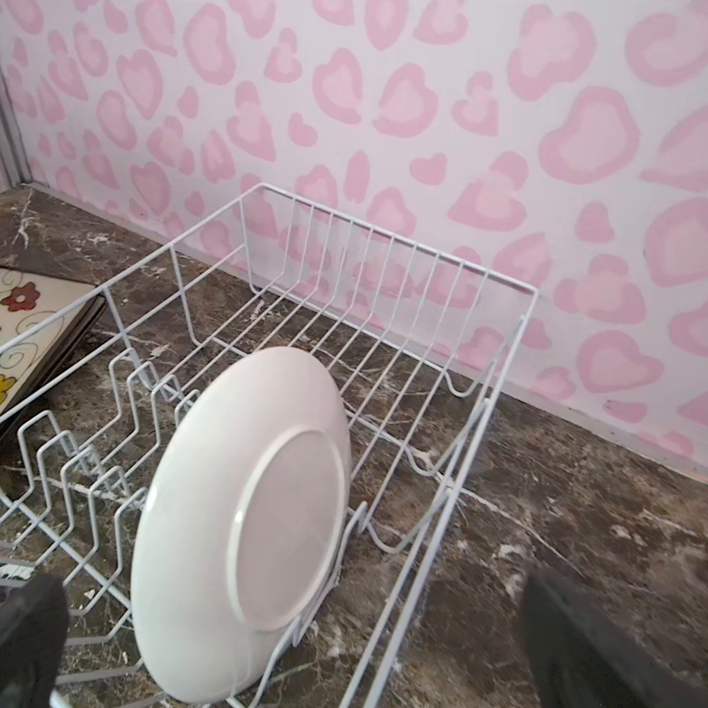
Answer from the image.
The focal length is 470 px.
L/R offset to the round white plate at (x=247, y=495): left 25 mm
end effector to the round white plate at (x=247, y=495) axial: 123 mm
